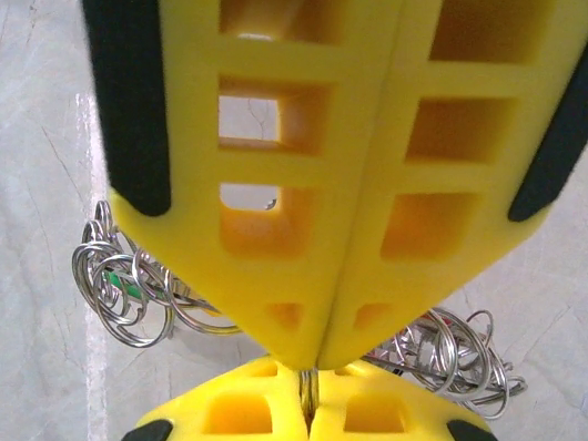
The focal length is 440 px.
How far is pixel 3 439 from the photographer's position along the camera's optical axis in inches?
8.87

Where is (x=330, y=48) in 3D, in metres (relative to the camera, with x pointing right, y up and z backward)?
(0.003, 0.015, -0.038)

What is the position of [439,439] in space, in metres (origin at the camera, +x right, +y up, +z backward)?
(0.020, -0.030, -0.059)

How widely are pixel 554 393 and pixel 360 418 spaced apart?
9.12 inches

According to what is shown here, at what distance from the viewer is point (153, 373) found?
234mm

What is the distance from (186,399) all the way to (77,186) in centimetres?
20.7

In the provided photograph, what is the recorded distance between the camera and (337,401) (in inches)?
2.78

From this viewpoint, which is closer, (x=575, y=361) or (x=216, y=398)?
(x=216, y=398)

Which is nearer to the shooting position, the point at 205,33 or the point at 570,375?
the point at 205,33

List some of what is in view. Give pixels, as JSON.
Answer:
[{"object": "thin wire keyring", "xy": [307, 386]}]

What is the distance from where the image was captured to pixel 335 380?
7.7cm

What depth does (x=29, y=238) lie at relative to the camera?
0.24 m

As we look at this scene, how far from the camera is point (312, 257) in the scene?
52 mm

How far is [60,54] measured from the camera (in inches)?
10.01

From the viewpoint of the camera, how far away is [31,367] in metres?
0.23

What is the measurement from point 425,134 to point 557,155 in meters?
0.01

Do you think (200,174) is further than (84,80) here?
No

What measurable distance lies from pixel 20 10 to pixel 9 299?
0.17m
